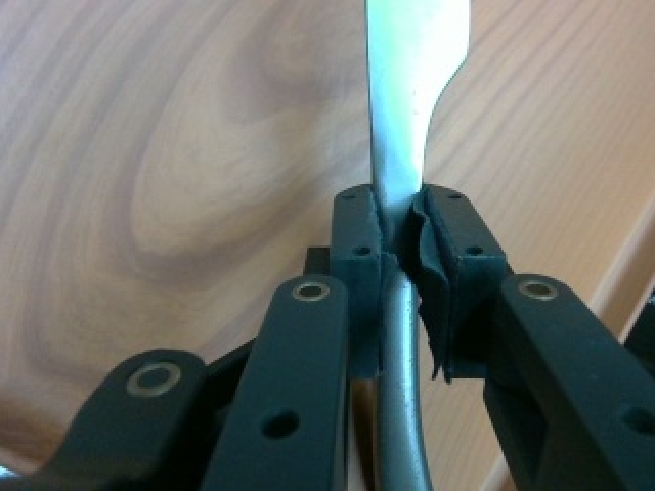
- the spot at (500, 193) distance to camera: 0.146 meters.
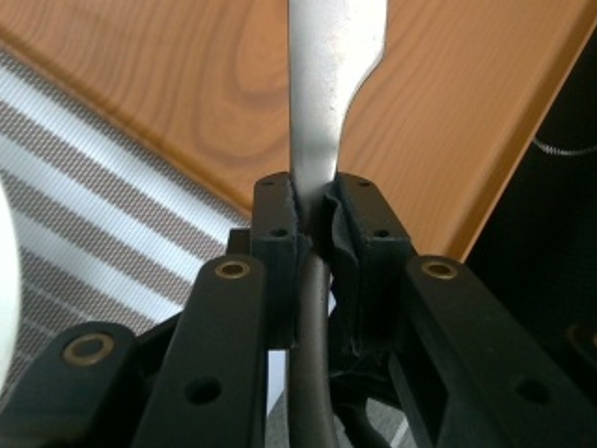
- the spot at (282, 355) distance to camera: 0.202 meters.
